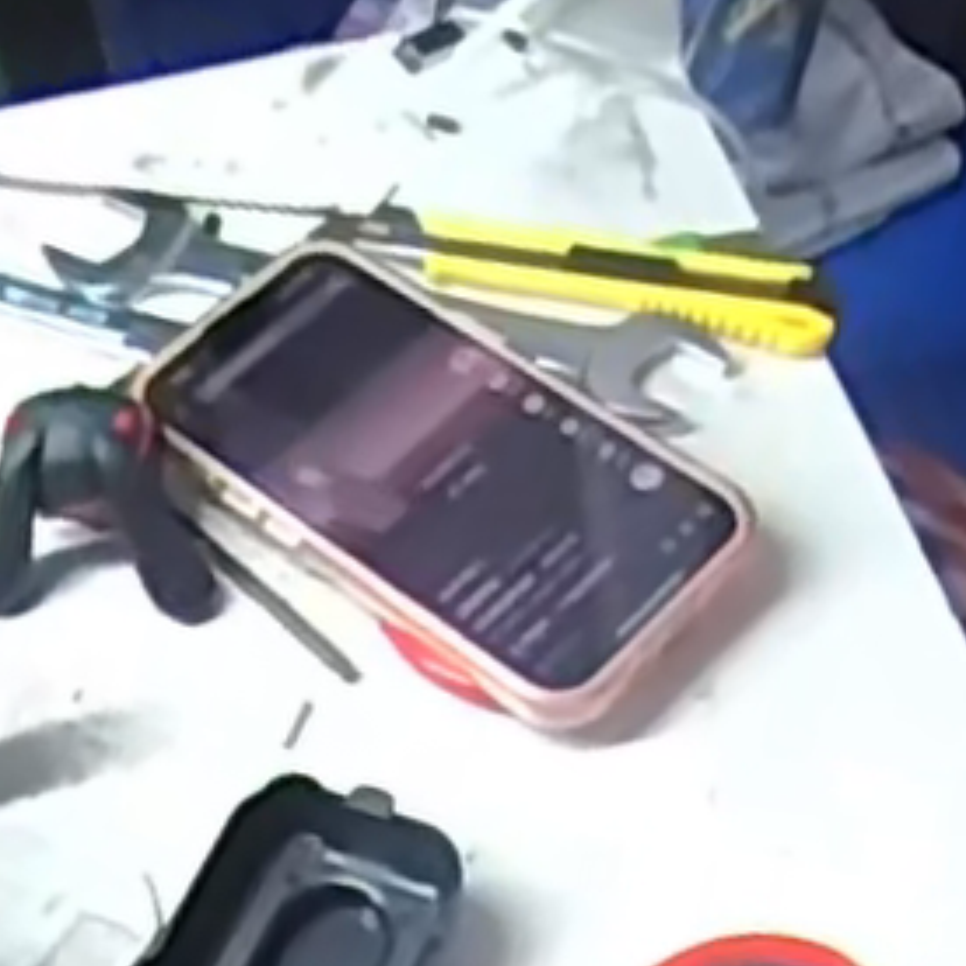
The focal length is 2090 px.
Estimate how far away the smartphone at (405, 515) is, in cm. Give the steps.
Edge pixels: (216, 307), (674, 638)
True size across the line of sight ≈ 13.8 cm
Size in pixels = √((674 − 216)² + (638 − 307)²) = 565 px
Depth = focal length × true size / size in pixels = 2090 × 13.8 / 565 = 51.0 cm
